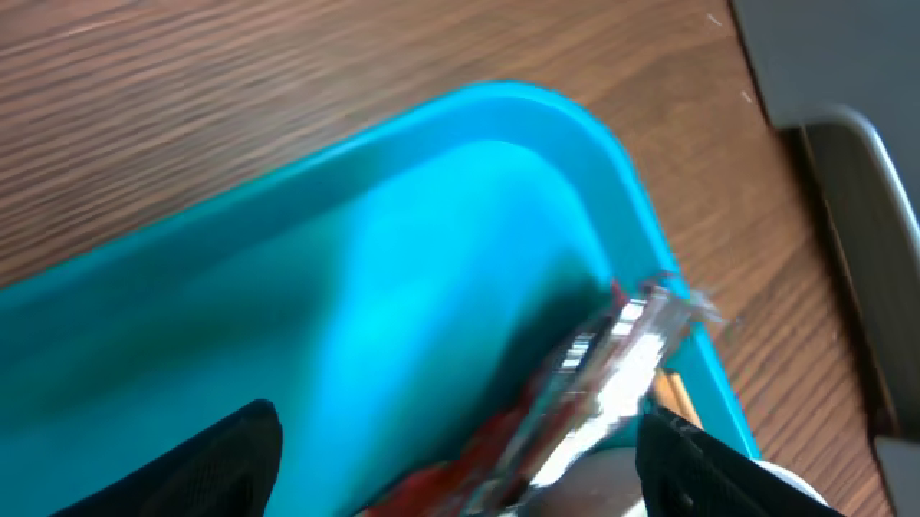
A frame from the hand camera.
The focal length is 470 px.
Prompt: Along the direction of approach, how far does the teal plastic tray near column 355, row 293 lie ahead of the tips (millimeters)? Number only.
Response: 50

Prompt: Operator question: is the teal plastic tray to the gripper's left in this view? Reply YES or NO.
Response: YES

